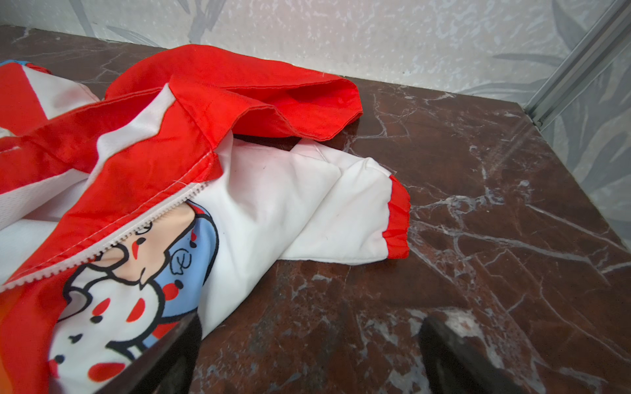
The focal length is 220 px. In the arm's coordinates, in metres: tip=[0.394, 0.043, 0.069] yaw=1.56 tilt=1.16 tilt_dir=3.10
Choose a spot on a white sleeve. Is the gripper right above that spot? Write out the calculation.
White sleeve: pixel (341, 218)
Spot straight below the gripper: (298, 348)
Gap right in the picture: about 0.029 m
Gap up in the picture: about 0.072 m
Picture right, in the arm's axes = (cos(yaw), sin(yaw)) = (cos(1.56), sin(1.56)) = (0.011, 1.000)
Picture up, in the arm's axes = (-sin(yaw), cos(yaw)) = (-1.000, 0.011)
Move = gap right * picture right + gap up * picture up = 0.029 * (0.011, 1.000) + 0.072 * (-1.000, 0.011) = (-0.072, 0.030) m
New position = tip + move = (0.394, 0.043) + (-0.072, 0.030) = (0.322, 0.073) m
Distance to move = sqrt((-0.072)^2 + 0.030^2) = 0.078 m
Lined up (within 0.02 m)? 0.078 >= 0.02, so no
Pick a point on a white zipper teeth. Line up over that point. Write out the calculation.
White zipper teeth: pixel (136, 231)
Spot straight below the gripper: (298, 348)
Gap right in the picture: about -0.111 m
Gap up in the picture: about 0.060 m
Picture right, in the arm's axes = (cos(yaw), sin(yaw)) = (cos(1.56), sin(1.56)) = (0.011, 1.000)
Picture up, in the arm's axes = (-sin(yaw), cos(yaw)) = (-1.000, 0.011)
Move = gap right * picture right + gap up * picture up = -0.111 * (0.011, 1.000) + 0.060 * (-1.000, 0.011) = (-0.061, -0.110) m
New position = tip + move = (0.394, 0.043) + (-0.061, -0.110) = (0.333, -0.067) m
Distance to move = sqrt((-0.061)^2 + (-0.110)^2) = 0.126 m
Lined up already (within 0.02 m)? 0.126 >= 0.02, so no
